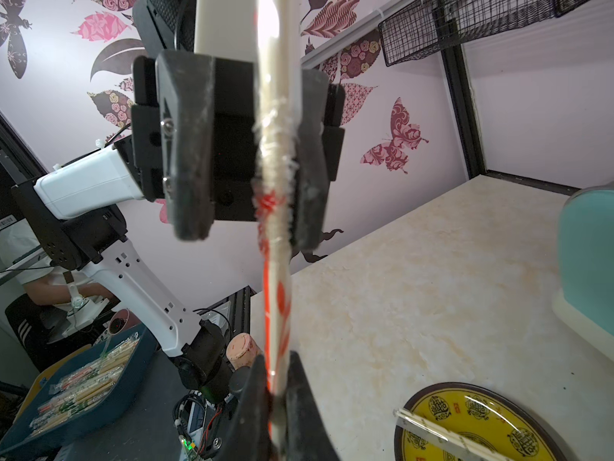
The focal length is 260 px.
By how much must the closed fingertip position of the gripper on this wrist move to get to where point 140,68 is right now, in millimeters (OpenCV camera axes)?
(-63, -114, 8)

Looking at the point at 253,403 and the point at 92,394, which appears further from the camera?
the point at 92,394

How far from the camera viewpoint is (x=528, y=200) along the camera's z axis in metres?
0.590

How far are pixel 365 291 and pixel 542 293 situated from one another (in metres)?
0.267

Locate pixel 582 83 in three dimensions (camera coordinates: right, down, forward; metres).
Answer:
(0.465, -0.235, 0.489)

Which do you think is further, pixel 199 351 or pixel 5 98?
pixel 5 98

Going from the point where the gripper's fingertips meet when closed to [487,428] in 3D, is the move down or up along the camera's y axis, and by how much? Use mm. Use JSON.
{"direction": "down", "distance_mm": 158}

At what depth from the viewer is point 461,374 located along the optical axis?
375 mm

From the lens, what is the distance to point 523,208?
57.7 centimetres

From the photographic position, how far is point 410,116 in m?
0.715

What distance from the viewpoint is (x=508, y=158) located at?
2.246 feet

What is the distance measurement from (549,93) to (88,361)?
4.199ft

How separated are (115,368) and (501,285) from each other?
33.49 inches

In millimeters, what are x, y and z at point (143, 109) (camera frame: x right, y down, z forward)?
(-74, -51, 107)

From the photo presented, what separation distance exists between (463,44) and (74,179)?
828mm

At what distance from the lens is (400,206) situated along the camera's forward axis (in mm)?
798

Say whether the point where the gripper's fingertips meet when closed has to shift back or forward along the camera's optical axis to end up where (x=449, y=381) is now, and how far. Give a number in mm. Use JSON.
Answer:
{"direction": "forward", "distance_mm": 278}

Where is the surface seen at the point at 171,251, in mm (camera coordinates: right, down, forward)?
(-393, 56, 705)

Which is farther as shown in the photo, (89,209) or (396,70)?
(396,70)

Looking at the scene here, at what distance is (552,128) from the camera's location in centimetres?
56.6

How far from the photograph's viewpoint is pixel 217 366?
1.485 ft

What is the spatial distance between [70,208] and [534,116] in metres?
0.838

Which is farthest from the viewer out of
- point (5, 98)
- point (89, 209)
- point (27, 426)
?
point (27, 426)

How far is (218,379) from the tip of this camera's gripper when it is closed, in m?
0.431

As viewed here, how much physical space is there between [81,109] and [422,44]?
80.0cm

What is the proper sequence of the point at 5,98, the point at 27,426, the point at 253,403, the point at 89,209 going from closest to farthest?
the point at 253,403 → the point at 89,209 → the point at 5,98 → the point at 27,426

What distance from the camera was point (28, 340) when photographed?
115.5cm
